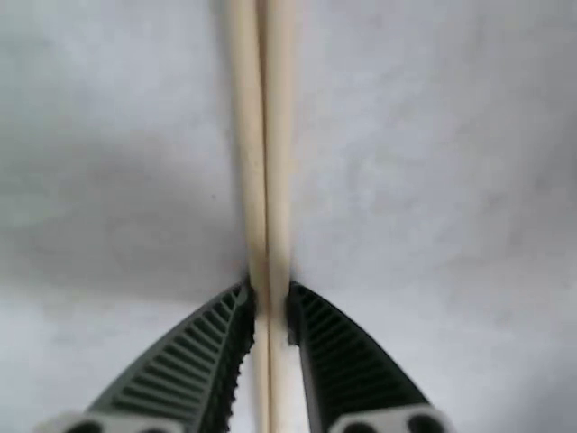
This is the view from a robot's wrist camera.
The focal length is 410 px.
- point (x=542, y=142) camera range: 10.8 centimetres
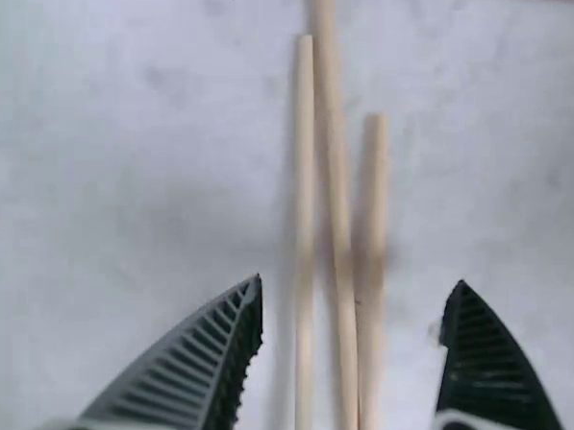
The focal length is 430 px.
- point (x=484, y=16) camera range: 13.6 centimetres
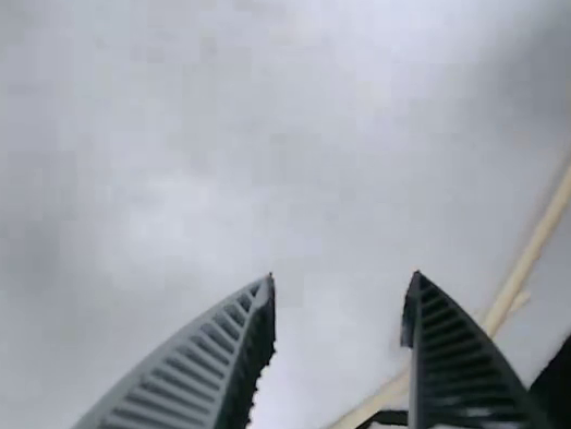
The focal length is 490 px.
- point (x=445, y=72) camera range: 16.0 centimetres
